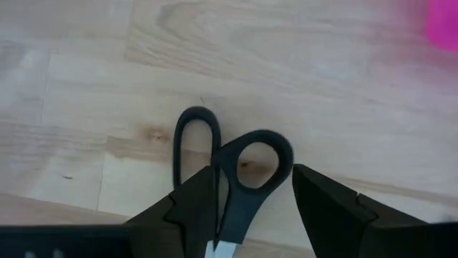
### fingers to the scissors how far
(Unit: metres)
0.032 m

